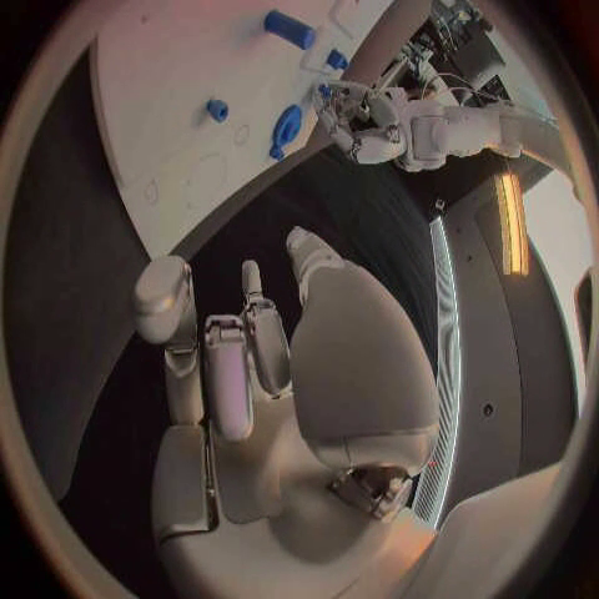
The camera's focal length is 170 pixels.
If you stretched a string from point (152, 228) straight to point (162, 233), how long would it be? about 2.0 cm
Is point (162, 233) less than 9.3 cm away from where the picture was taken? Reply YES or NO. NO
Compute the depth of point (152, 228) in camera coordinates. about 12.7 cm
Check whether the distance from the camera to point (207, 152) exceeds 9 cm. Reply YES or NO. YES
Seen from the camera, which is farther off, point (222, 181) or point (225, 157)? point (222, 181)
how far away is point (252, 139) from the camera in this shot about 18.2 cm
Would point (212, 196) be more than 36 cm from the camera in this shot? Reply YES or NO. NO
